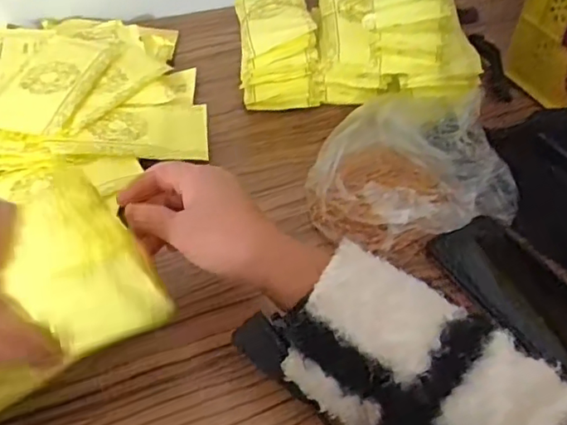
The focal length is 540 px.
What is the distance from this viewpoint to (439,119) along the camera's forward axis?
521mm

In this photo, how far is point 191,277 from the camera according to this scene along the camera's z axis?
417 millimetres

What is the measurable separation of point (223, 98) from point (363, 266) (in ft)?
1.21

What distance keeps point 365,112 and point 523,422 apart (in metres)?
0.34

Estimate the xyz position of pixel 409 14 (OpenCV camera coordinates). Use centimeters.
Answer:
(12.5, -19.6, 53.6)

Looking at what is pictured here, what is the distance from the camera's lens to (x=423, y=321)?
0.33 metres

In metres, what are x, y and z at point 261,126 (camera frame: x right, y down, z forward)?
(-0.026, -0.102, 0.644)

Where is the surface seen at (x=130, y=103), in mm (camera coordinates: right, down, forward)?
(-168, -120, 595)

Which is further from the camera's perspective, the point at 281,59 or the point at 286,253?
the point at 281,59

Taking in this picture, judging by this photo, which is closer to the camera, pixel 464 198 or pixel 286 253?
pixel 286 253

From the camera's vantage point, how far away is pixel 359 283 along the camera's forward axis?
340mm

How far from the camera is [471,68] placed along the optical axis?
0.58 m

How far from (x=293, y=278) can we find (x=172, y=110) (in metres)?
0.31

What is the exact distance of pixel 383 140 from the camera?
0.55 m

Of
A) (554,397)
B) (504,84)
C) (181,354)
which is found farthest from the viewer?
(504,84)

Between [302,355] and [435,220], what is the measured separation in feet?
0.63

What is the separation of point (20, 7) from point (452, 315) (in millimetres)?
1322

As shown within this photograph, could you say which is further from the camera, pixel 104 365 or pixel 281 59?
pixel 281 59

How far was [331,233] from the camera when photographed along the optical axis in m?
0.49

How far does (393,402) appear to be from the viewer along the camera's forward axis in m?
0.33

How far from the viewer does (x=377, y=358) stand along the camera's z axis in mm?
322

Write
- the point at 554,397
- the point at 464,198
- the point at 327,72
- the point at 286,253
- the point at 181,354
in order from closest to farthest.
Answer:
the point at 554,397 < the point at 286,253 < the point at 181,354 < the point at 464,198 < the point at 327,72

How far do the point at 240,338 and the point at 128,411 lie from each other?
0.325 feet
